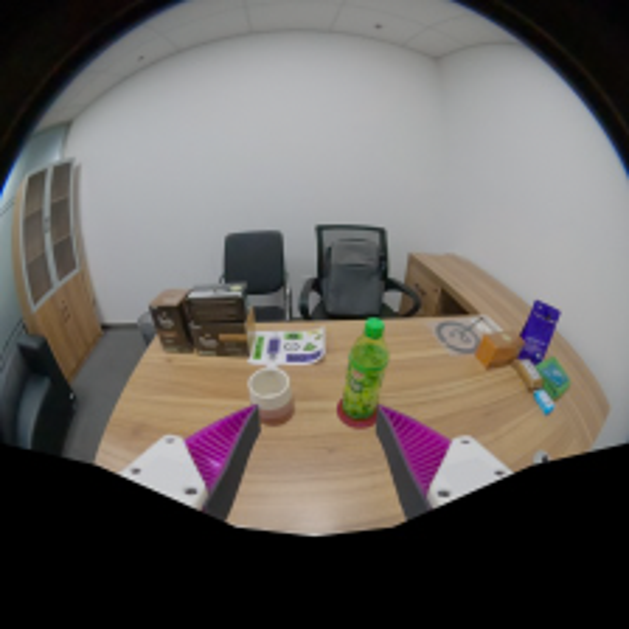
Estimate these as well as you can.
Point to a green plastic bottle, then give the depth in inches. Answer n/a if you can't see it.
Answer:
(366,374), 14.6 inches
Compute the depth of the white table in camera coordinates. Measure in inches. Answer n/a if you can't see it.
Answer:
n/a
depth from camera for the spot at pixel (307,276)
Measure in inches.
Answer:
72.7 inches.
the depth at the white cup? Measure in inches. Answer n/a if you can't see it.
Answer:
15.2 inches.
